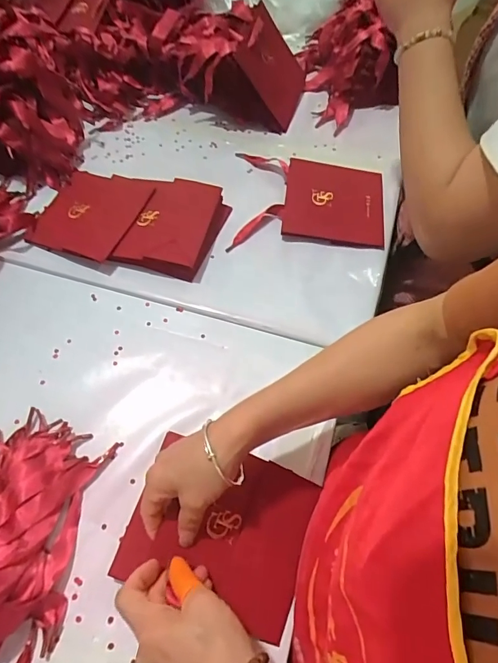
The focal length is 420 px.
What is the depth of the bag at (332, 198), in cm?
59.3
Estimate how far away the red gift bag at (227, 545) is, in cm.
38.4
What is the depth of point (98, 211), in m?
0.573
